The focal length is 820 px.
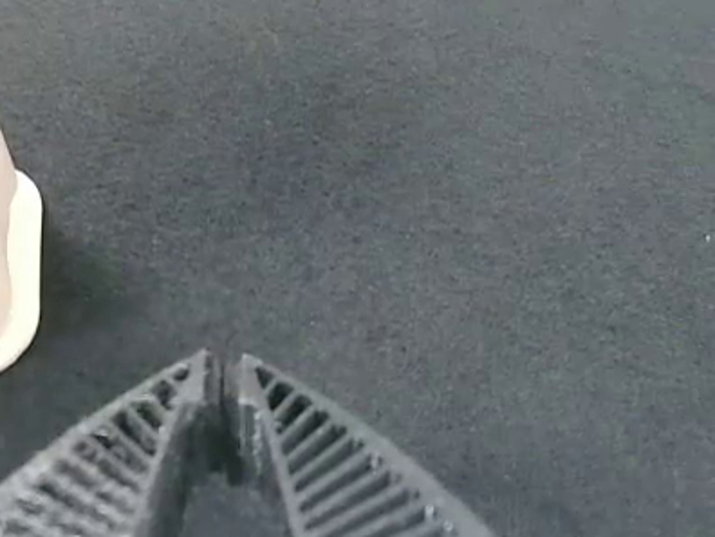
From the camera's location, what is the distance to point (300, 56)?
275mm

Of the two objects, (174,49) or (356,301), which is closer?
(356,301)

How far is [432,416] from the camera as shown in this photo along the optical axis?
20.3 cm

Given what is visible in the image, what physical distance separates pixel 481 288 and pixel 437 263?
0.044 ft

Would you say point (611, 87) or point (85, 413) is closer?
point (85, 413)

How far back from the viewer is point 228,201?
23.7cm

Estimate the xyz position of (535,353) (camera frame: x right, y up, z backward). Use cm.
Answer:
(4.5, -2.1, -21.5)

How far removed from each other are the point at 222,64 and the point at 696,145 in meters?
0.151

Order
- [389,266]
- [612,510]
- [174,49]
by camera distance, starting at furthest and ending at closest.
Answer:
[174,49], [389,266], [612,510]

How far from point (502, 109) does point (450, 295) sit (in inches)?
2.95

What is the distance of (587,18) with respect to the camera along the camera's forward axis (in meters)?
0.294

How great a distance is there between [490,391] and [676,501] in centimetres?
4.6

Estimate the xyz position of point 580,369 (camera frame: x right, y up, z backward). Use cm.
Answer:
(5.5, -2.5, -21.4)

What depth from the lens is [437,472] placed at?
0.195 metres

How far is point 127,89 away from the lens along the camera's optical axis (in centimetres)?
26.1

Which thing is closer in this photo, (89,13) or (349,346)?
(349,346)

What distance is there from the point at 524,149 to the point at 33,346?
0.507 ft

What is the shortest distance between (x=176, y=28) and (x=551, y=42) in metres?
0.129

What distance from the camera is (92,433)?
10.9cm

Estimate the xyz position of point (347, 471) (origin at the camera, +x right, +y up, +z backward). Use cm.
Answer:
(-0.1, -2.6, -10.5)

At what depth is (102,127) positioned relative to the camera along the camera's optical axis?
25.1 cm

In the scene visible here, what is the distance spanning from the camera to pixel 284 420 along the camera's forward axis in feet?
0.391

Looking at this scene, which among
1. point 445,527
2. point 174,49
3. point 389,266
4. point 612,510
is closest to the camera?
point 445,527
